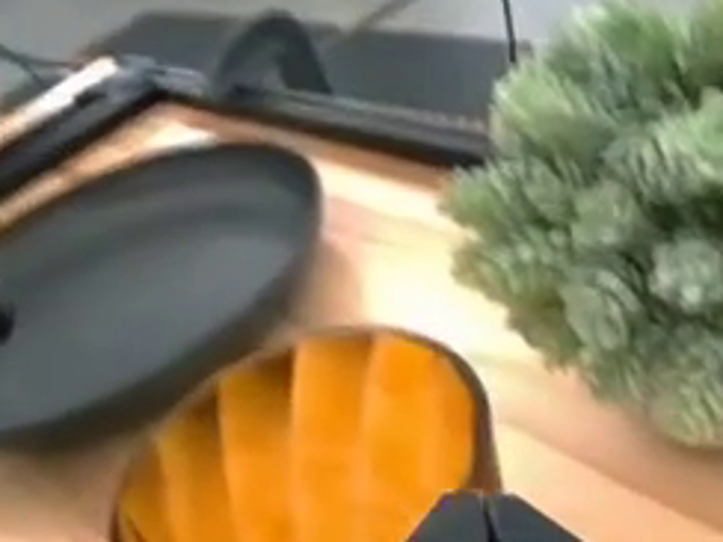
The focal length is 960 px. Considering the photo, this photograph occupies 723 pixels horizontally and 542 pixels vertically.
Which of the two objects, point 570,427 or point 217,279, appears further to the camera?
point 217,279

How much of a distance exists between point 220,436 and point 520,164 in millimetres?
122

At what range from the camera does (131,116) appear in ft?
2.526

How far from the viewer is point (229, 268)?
0.523 metres

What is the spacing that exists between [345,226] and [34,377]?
0.181 m

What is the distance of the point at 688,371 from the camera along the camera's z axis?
263 millimetres

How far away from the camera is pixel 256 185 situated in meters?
0.561

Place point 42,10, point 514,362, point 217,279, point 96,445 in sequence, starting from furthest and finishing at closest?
point 42,10 → point 217,279 → point 96,445 → point 514,362

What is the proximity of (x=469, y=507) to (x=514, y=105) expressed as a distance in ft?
0.687

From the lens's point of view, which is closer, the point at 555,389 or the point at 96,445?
the point at 555,389

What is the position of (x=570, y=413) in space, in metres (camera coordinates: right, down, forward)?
(0.079, 0.054, 0.355)

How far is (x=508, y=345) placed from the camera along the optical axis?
39.8 cm

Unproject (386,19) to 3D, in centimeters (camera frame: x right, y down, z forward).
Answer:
(9.0, -84.0, 332.3)

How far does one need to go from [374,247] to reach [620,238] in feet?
0.819

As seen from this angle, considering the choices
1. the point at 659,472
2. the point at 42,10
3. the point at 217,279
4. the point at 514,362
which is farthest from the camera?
the point at 42,10

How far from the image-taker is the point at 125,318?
51.6 centimetres

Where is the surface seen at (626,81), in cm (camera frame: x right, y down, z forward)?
(7.7, -5.4, 27.9)

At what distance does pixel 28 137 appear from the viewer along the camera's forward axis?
0.776 metres

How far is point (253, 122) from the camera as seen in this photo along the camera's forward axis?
682 mm

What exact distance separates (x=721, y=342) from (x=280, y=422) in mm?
124

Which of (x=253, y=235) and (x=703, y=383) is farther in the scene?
(x=253, y=235)

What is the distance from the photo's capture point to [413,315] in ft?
1.438

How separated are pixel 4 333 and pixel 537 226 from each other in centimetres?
15.4
